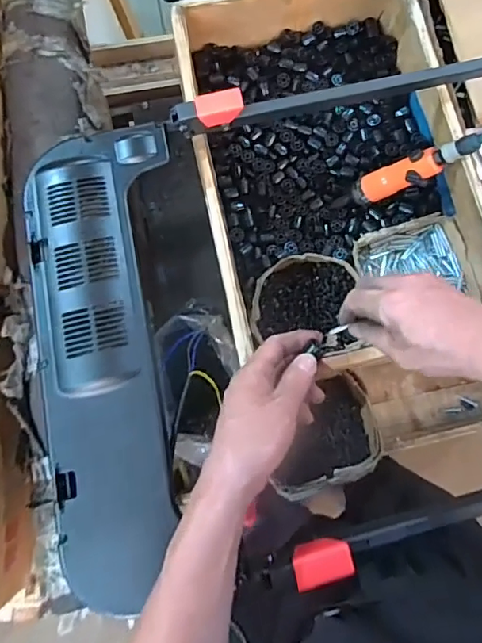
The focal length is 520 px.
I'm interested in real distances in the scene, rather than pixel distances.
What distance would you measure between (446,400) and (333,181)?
1.254 feet

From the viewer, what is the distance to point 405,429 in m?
0.816

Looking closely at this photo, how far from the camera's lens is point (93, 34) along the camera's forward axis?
117.7 centimetres

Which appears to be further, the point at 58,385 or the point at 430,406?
the point at 430,406

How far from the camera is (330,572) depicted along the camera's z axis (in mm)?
533

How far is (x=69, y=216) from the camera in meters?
0.584

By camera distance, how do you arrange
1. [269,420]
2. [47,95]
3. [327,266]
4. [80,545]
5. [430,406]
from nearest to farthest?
[269,420] < [80,545] < [47,95] < [327,266] < [430,406]

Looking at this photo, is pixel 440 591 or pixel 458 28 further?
pixel 458 28

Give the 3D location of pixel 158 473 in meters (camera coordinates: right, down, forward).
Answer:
(-0.074, 0.135, 0.575)

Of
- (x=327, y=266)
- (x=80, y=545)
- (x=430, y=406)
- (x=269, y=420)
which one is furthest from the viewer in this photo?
(x=430, y=406)

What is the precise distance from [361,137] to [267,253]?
0.234 m

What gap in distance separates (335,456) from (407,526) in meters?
0.211

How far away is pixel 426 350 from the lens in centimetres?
44.7

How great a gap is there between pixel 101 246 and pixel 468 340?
1.370ft

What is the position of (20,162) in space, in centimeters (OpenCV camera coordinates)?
(-26.8, -20.8, 63.9)

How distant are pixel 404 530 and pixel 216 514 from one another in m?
0.209

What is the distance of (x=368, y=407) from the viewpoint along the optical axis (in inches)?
29.50

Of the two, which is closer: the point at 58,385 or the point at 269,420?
the point at 269,420

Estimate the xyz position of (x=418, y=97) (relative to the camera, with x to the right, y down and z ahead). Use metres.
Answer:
(0.272, -0.341, 0.697)

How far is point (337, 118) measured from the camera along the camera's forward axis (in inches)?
29.44

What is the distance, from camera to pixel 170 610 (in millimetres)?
447

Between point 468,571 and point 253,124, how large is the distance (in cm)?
61.3

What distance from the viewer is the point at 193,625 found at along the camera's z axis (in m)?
0.449
